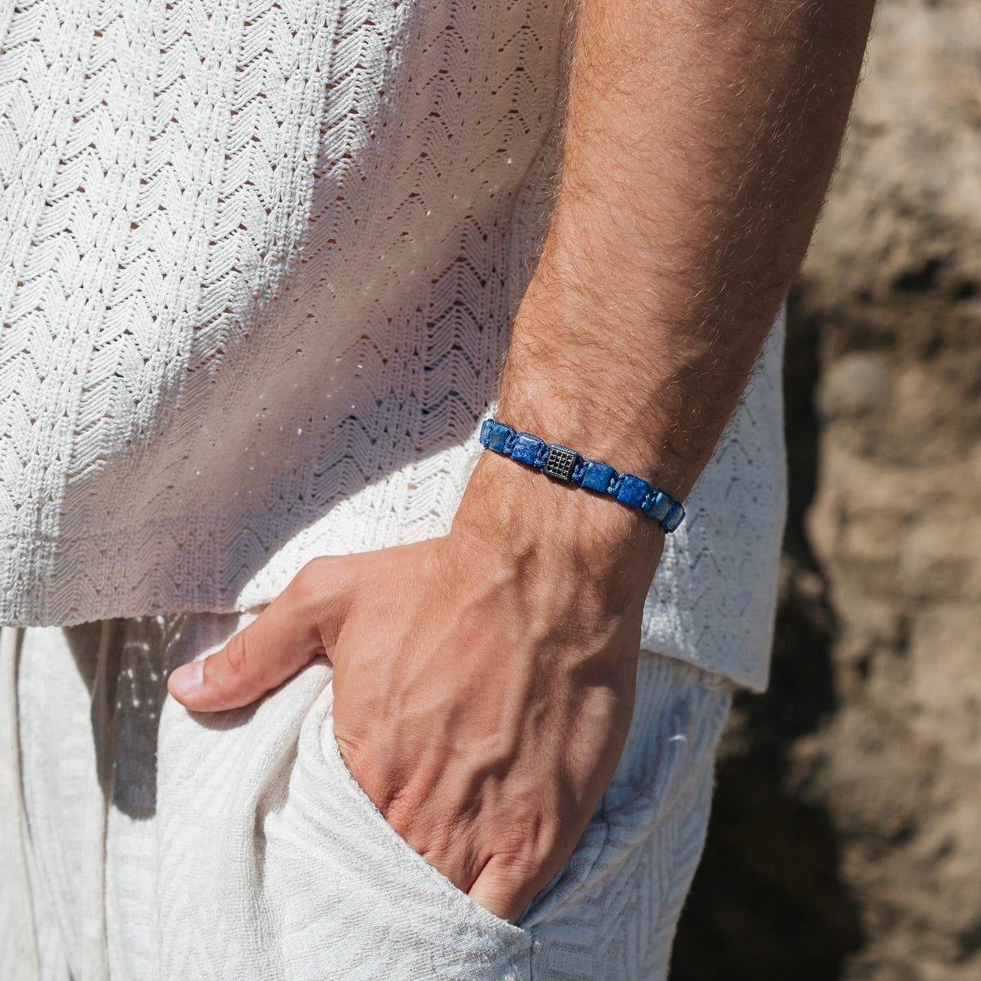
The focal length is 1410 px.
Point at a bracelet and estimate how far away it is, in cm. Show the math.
Location: (580, 472)
Opposite edges: (481, 427), (683, 515)
Span in the image = sqrt((683 - 481)^2 + (515 - 427)^2) = 220 px
Physical span ≈ 6.6 cm
Distance from the camera = focal length * physical span / span in the image = 1410 * 6.6 / 220 = 42.3 cm
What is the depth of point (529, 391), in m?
0.433
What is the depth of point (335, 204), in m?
0.434
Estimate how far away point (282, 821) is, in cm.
43.3
